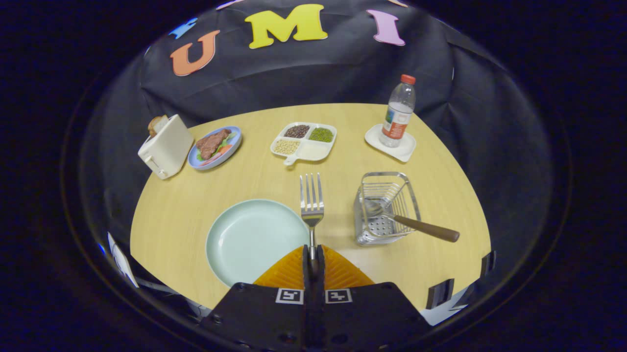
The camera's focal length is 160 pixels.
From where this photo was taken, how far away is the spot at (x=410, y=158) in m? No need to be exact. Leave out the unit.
0.36
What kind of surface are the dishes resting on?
A light wooden table
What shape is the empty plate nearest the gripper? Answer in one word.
Round
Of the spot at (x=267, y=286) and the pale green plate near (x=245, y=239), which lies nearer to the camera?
spot at (x=267, y=286)
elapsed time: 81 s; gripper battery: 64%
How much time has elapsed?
81 seconds
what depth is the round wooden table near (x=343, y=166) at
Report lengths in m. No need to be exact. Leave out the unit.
0.36
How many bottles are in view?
There is one bottle.
